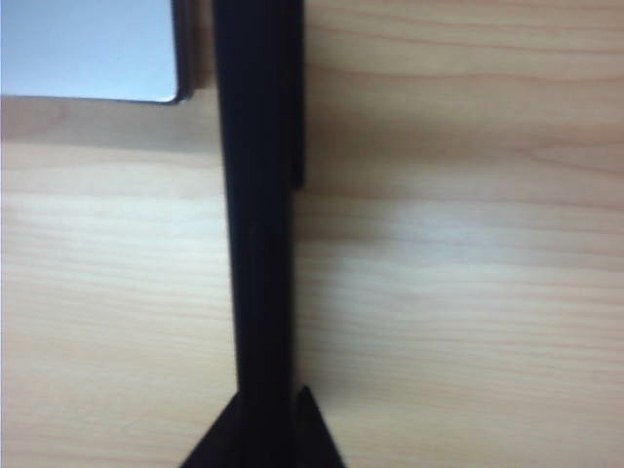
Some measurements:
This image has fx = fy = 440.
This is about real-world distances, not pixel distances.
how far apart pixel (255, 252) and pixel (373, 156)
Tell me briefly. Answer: It's about 82 mm.
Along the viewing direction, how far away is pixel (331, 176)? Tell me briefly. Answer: Close to 145 mm.
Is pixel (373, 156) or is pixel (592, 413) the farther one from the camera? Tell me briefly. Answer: I think pixel (592, 413).
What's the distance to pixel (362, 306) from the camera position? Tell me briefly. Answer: 160 mm, roughly.
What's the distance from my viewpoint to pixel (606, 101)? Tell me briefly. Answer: Maybe 130 mm.
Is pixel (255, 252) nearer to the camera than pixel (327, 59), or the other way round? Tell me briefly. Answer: Pixel (255, 252).
